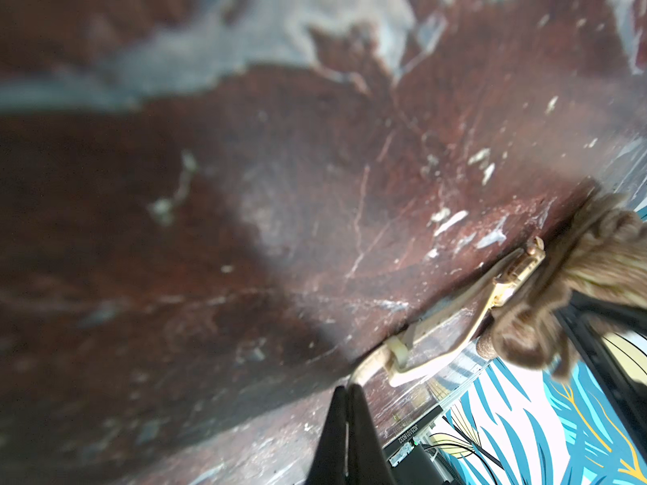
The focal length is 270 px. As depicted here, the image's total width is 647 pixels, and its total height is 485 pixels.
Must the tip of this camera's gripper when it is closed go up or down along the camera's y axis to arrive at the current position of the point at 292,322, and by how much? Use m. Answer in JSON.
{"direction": "up", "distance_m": 0.034}

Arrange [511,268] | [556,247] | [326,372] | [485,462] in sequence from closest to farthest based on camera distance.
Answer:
[326,372], [511,268], [556,247], [485,462]

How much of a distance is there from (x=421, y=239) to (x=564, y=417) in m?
0.654

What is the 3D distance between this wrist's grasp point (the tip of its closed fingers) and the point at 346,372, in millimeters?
7

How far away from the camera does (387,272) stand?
70mm

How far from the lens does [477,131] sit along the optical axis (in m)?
0.054

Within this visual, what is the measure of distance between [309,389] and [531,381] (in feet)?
2.081

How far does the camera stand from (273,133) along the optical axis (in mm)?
34

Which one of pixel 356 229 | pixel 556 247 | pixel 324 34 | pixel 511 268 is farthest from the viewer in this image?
pixel 556 247

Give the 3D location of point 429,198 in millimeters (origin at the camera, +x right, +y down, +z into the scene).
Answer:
(24, -9, 60)

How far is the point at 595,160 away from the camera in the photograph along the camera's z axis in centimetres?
11.0

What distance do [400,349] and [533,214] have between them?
0.256 ft

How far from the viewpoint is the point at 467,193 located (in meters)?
0.068

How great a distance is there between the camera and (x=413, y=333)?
10.1 cm

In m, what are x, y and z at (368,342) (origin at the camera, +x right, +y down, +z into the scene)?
(0.016, 0.032, 0.093)

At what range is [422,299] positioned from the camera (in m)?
0.096

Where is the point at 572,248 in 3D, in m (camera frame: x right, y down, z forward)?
(0.135, 0.003, 0.136)

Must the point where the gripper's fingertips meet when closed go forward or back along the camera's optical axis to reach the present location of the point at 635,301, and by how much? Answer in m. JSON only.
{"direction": "forward", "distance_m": 0.017}

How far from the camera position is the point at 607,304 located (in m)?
0.118

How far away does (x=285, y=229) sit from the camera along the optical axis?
4.4cm

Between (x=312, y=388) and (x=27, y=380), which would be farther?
(x=312, y=388)

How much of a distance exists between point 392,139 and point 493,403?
72.8cm

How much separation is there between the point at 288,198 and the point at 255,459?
10.3cm

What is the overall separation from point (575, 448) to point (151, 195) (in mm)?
725

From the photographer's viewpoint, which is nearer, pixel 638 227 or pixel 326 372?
pixel 326 372

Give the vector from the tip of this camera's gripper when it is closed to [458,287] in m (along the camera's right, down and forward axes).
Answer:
(0.049, -0.032, 0.017)

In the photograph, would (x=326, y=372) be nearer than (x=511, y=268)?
Yes
